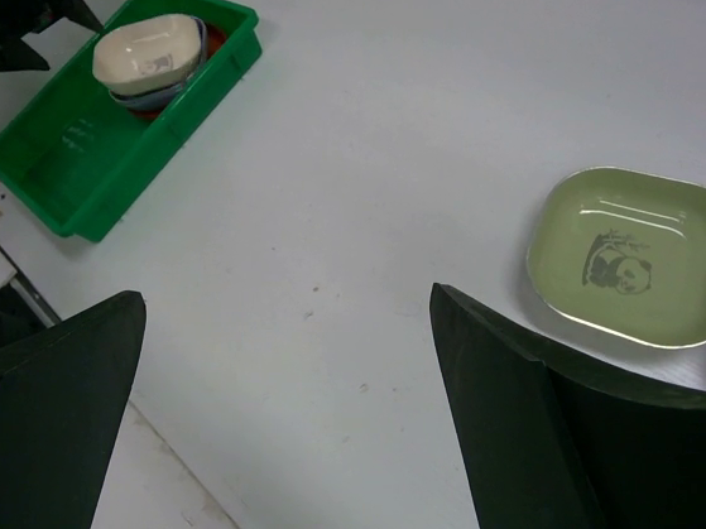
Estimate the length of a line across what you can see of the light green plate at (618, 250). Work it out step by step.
Real size ~ 13.4 cm
Opposite edges: (609, 331), (642, 174)
Size in pixels = sqrt((642 - 609)**2 + (331 - 174)**2) = 160 px
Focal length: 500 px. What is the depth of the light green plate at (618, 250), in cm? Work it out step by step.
Depth = focal length * real size / size in pixels = 500 * 13.4 / 160 = 41.9 cm
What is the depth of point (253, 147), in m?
0.607
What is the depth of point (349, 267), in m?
0.493
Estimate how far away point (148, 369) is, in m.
0.514
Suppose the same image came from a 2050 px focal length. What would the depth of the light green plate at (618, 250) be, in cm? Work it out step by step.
Depth = focal length * real size / size in pixels = 2050 * 13.4 / 160 = 171.7 cm
